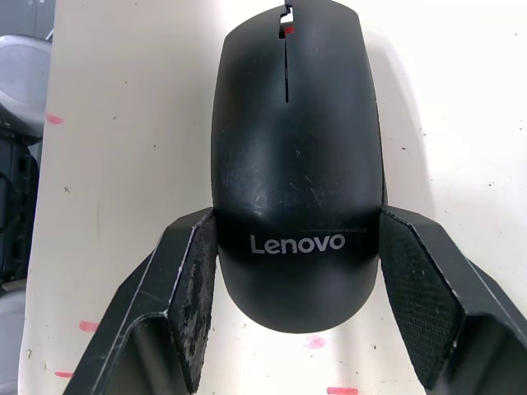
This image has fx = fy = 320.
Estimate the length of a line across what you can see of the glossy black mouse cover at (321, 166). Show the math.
Physical size ≈ 5.2 cm
Edges: (212, 166), (381, 166)
Apparent size = 381 - 212 = 169 px
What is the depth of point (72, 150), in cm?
14.7
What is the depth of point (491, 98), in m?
0.12
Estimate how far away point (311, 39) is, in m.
0.10
